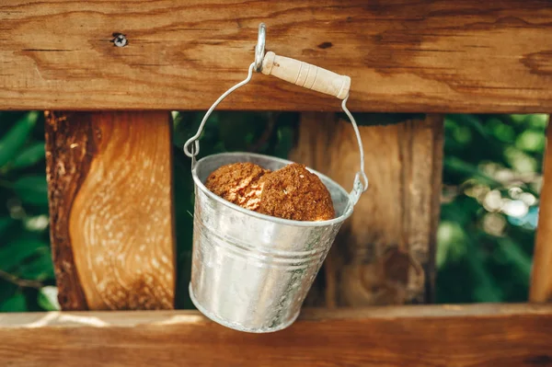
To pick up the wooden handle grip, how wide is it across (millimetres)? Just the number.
15
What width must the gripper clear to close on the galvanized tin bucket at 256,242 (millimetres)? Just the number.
91
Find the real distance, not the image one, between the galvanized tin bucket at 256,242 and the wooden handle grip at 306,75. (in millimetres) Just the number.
110
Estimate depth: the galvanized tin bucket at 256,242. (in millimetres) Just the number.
478
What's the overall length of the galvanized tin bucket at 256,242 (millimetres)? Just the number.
177
